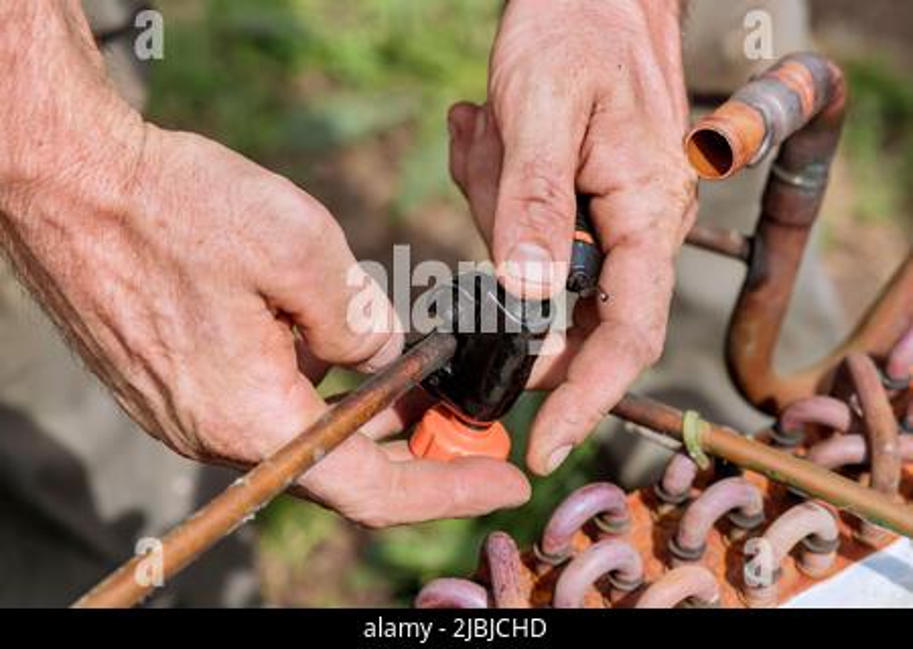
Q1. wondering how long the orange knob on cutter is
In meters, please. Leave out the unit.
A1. 0.032

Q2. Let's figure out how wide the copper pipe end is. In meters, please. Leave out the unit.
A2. 0.021

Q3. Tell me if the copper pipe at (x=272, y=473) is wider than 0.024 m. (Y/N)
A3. N

